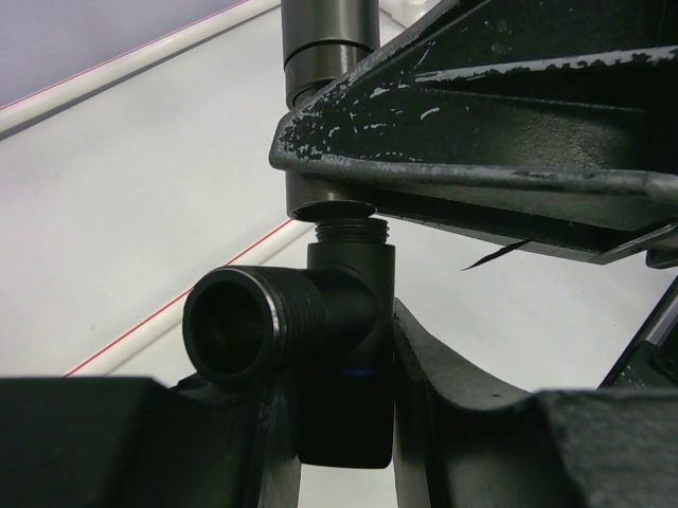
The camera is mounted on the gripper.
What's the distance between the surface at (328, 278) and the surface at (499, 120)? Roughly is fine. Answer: Looks like 2 in.
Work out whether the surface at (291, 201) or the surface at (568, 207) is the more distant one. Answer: The surface at (291, 201).
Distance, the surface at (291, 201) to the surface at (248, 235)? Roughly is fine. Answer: Roughly 15 in in a straight line.
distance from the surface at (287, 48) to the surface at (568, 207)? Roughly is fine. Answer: My estimate is 3 in.
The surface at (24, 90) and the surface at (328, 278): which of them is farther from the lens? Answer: The surface at (24, 90) is deeper.
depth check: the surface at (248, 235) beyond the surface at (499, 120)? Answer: yes
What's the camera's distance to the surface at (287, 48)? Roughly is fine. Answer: About 4 in.
